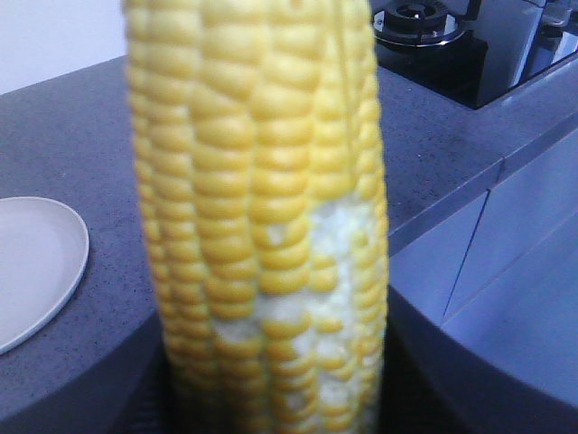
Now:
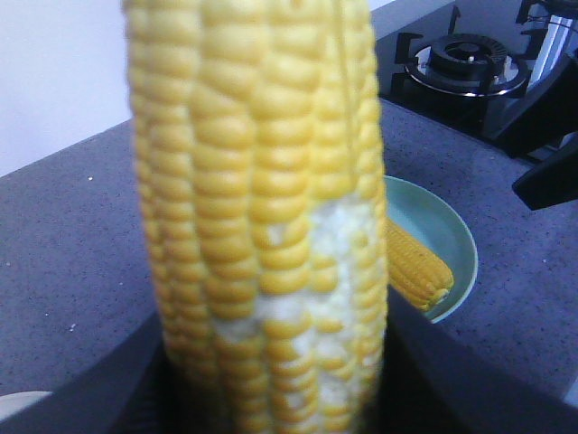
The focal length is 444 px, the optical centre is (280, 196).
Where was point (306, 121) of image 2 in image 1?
moved
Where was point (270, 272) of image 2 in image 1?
moved
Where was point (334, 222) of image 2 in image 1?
moved
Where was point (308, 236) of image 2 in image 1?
moved
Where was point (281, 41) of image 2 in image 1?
moved
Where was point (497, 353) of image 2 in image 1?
hidden
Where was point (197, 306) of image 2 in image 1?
moved
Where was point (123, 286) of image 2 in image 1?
[100, 149]
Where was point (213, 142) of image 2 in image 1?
moved
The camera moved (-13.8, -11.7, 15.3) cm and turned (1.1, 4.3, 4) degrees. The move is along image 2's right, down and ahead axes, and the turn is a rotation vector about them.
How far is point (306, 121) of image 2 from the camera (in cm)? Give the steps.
In image 1: it moved, so can't triangulate
Depth by eye: about 7.0 cm
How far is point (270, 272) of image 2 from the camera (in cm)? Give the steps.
In image 1: it moved, so can't triangulate
Depth by eye: about 7.5 cm
